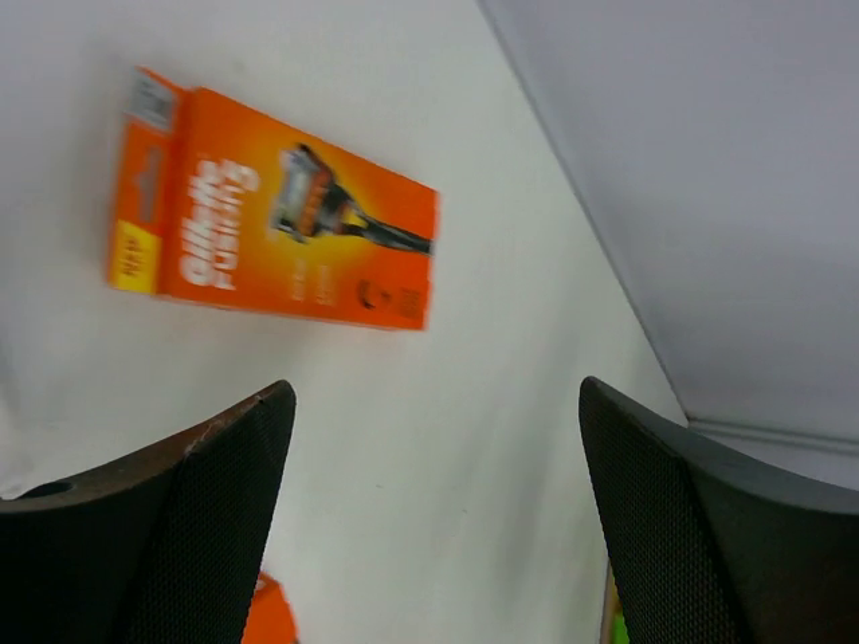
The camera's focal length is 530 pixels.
Question: Still short of the orange pack at x=248, y=213 after the jaws advance 20 cm straight ahead? Yes or no?
Answer: No

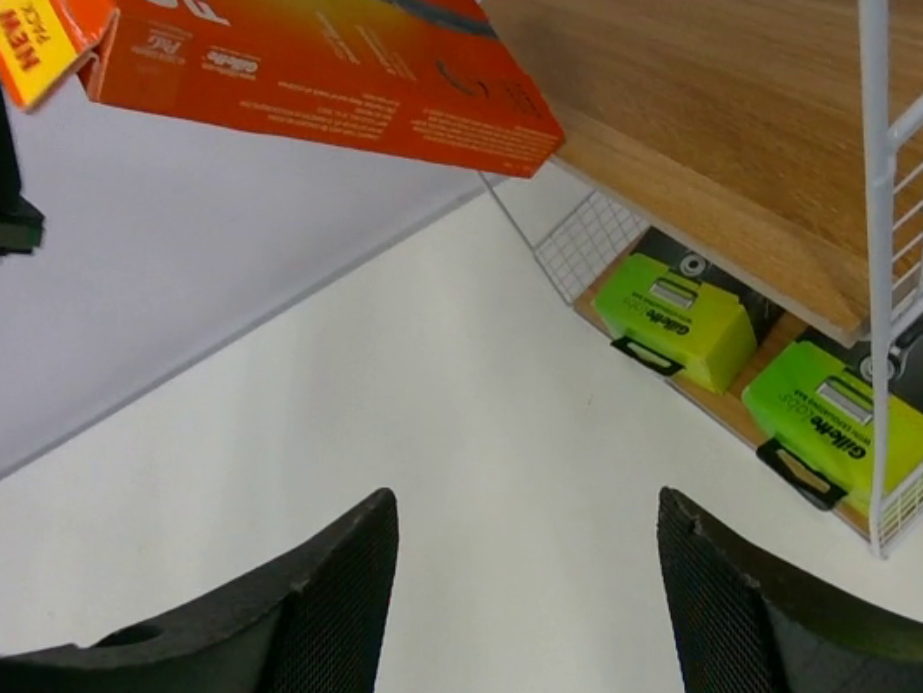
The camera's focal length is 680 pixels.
Question: Still short of the orange pack at x=404, y=74 after the jaws advance 20 cm straight ahead? Yes or no?
Answer: No

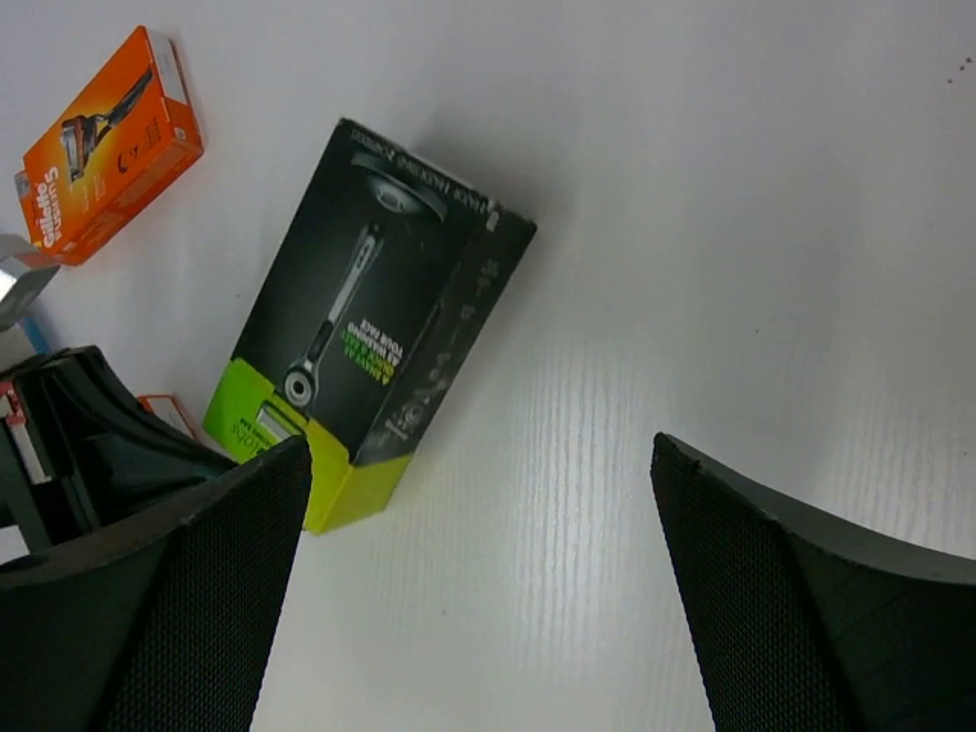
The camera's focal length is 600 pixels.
Question: Still short of the orange pack at x=124, y=141 after the jaws advance 64 cm straight ahead? Yes or no?
Answer: No

